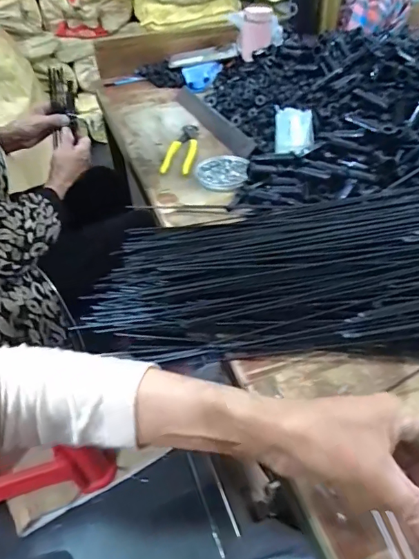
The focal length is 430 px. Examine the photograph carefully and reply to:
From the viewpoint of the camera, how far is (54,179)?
0.776 metres

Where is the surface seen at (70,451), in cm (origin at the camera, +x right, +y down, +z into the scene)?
(-33.2, 41.2, 103.8)

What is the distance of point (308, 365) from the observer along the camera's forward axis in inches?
17.18

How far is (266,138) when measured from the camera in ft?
2.438

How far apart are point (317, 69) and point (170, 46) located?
396 mm

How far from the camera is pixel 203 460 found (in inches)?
42.12

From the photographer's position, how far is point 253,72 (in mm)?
933

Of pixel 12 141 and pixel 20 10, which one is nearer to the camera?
pixel 12 141

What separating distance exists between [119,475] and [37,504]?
0.194 m

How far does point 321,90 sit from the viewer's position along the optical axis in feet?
2.590

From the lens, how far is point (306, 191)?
2.063ft

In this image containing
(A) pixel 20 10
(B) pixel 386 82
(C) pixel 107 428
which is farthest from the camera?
(A) pixel 20 10

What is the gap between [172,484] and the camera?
1.069m

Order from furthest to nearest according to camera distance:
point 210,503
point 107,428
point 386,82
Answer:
1. point 210,503
2. point 386,82
3. point 107,428

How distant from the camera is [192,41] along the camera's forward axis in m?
1.045

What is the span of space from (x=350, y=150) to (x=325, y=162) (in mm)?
51

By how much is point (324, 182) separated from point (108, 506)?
0.914 m

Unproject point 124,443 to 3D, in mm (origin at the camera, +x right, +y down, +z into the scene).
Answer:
(-63, 123, 325)

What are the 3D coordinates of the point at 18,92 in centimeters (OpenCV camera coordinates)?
(-77.7, -76.4, 174.7)

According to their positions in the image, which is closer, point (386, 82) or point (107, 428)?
point (107, 428)

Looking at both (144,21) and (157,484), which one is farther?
(144,21)

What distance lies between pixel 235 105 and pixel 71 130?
33.4 cm

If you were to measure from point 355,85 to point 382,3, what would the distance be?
1.583 feet
